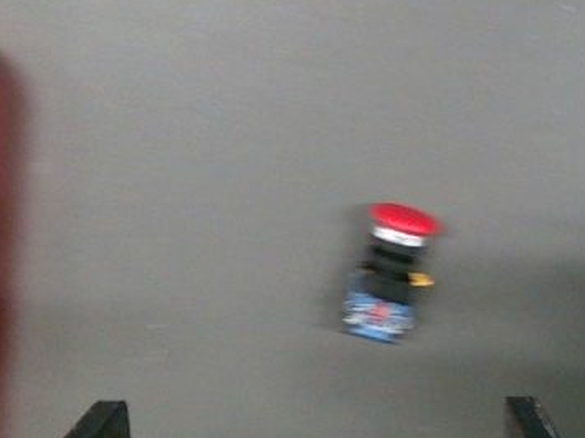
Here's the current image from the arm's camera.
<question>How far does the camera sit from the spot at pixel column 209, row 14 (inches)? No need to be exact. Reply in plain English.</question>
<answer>The range from the camera to the spot at pixel column 209, row 14 is 15 in.</answer>
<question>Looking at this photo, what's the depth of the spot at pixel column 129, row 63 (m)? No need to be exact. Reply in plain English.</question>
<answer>Looking through the camera, the spot at pixel column 129, row 63 is about 0.38 m away.</answer>
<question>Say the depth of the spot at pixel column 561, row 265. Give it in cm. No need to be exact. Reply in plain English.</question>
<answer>Seen from the camera, the spot at pixel column 561, row 265 lies at a depth of 38 cm.</answer>
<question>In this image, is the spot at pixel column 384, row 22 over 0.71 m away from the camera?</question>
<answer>Nope</answer>
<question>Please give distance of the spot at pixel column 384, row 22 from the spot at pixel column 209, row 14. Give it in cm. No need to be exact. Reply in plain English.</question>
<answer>The spot at pixel column 209, row 14 lies at a distance from the spot at pixel column 384, row 22 of about 10 cm.</answer>
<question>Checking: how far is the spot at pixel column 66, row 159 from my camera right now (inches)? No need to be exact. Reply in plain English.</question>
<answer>The spot at pixel column 66, row 159 appears at a camera distance of 15 in.</answer>
